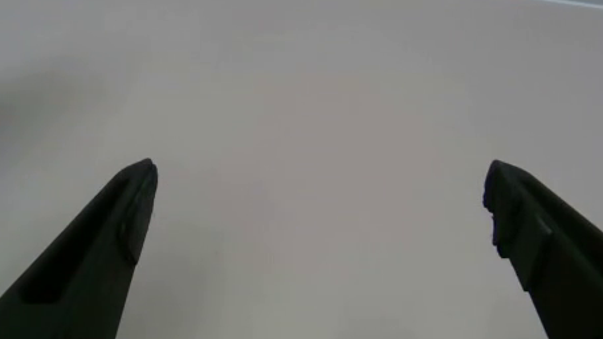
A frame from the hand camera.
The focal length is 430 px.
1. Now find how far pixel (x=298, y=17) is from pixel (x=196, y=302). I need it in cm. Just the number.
34
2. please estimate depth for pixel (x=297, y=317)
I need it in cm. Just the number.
31
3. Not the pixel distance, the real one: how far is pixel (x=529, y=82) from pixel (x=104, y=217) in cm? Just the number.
46
